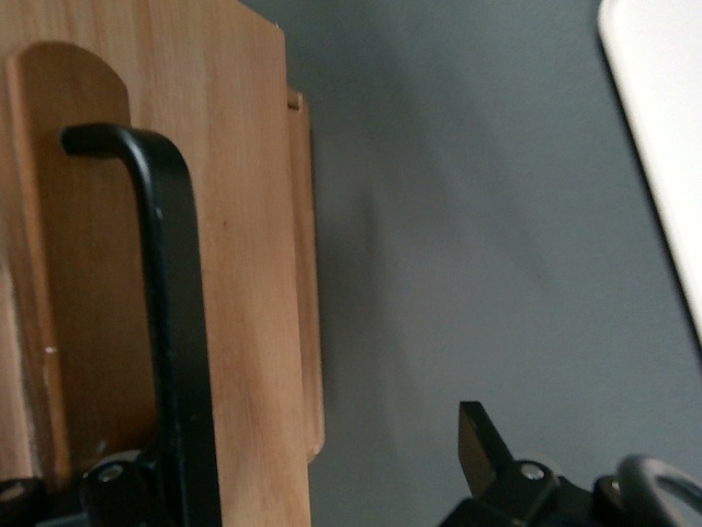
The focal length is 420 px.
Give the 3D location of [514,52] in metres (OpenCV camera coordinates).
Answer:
(0.114, -0.152, 0.301)

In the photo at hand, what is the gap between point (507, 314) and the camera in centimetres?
32.9

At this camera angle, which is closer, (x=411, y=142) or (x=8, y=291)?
(x=8, y=291)

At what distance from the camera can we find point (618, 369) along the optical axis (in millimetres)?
302

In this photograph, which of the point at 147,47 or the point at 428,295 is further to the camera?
the point at 428,295

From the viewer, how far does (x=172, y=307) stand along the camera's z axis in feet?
0.33

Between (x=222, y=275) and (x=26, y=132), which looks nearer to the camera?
(x=26, y=132)

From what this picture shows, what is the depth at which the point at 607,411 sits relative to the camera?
309mm

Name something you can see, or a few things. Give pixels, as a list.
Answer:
- black wire handle (176, 329)

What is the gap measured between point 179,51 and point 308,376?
0.950ft

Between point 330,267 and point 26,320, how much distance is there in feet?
0.94

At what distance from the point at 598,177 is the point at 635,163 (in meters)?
0.02

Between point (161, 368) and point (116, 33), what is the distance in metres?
0.11

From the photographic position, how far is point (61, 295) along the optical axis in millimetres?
114

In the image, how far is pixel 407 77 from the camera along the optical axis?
0.34 meters

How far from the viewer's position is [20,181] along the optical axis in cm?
10.8

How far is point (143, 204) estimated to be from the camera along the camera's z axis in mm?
101

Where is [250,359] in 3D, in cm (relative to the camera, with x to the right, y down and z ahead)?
(-4.4, 4.0, 17.5)
